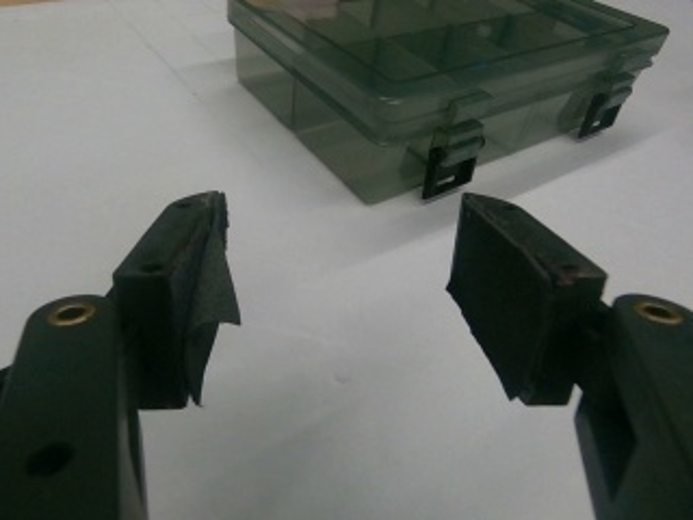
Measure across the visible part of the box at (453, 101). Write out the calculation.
Real span: about 19.3 cm
Edge pixels: (260, 101), (624, 101)
Apparent span = 624 - 260 = 364 px
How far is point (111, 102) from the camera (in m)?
0.242
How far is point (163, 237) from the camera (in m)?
0.088
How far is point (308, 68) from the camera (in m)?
0.199
